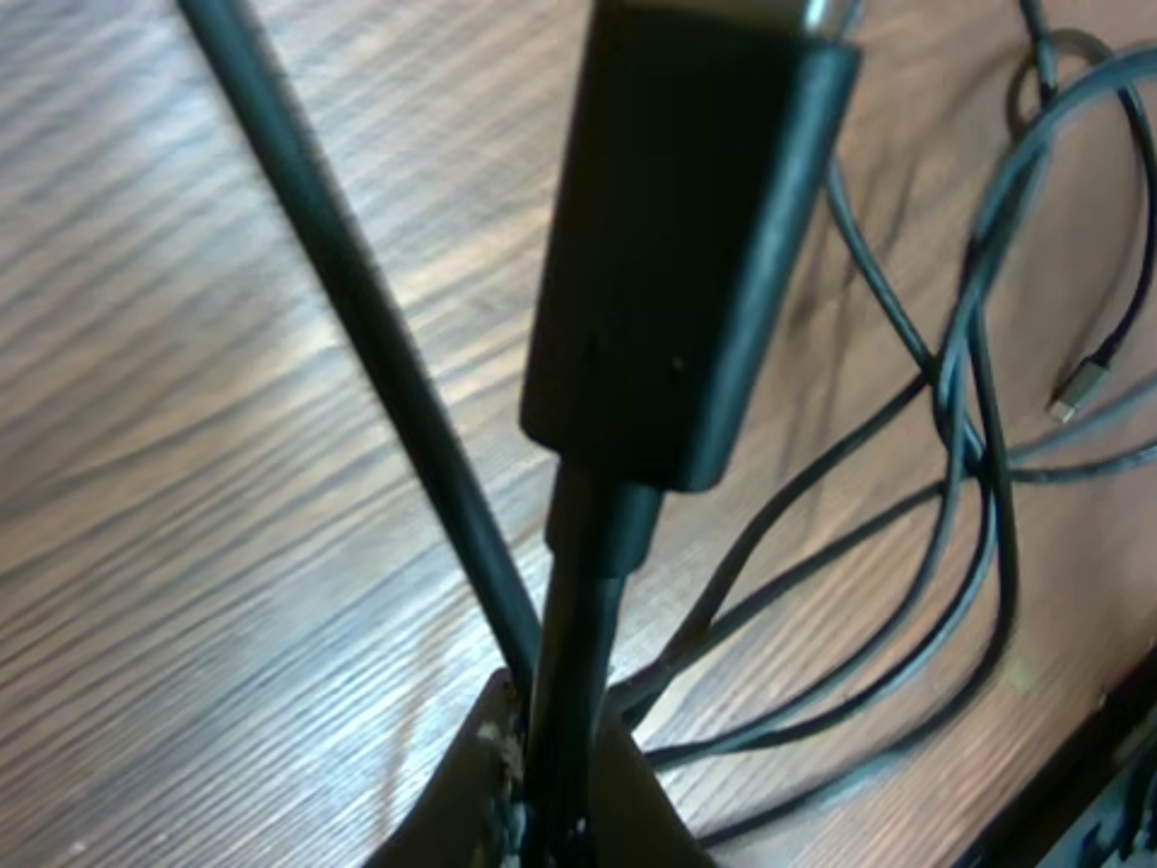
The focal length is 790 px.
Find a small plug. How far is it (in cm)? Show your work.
Location: (1090, 374)
Endpoints: (1053, 416), (1097, 365)
Size in the image = sqrt((1097 - 1053)^2 + (416 - 365)^2) = 67 px
Actual size ≈ 3.1 cm
Depth = focal length * actual size / size in the image = 790 * 3.1 / 67 = 36.6 cm
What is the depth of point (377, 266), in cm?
21.3
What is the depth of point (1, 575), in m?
0.189
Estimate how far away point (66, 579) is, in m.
0.195
